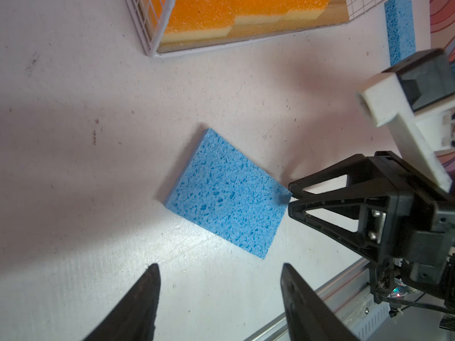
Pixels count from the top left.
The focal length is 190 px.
In camera coordinates, the thin speckled blue sponge near <225, 194> has a depth of 18 centimetres.
